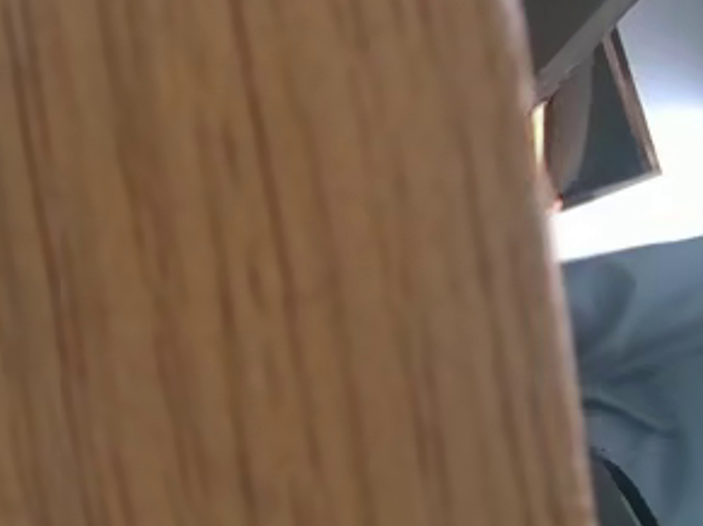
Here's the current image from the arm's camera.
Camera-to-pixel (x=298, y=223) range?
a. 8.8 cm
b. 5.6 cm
b. 5.6 cm
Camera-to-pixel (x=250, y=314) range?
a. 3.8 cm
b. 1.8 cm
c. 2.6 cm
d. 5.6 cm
d. 5.6 cm
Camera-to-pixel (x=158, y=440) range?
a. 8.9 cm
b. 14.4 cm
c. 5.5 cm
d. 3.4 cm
c. 5.5 cm
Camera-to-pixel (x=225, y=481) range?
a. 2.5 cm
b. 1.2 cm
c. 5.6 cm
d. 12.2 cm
c. 5.6 cm
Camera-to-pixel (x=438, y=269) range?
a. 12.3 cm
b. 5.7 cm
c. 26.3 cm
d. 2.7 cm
b. 5.7 cm
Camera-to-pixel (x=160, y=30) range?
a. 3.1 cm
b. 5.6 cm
b. 5.6 cm
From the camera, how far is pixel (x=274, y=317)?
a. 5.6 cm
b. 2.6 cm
a. 5.6 cm
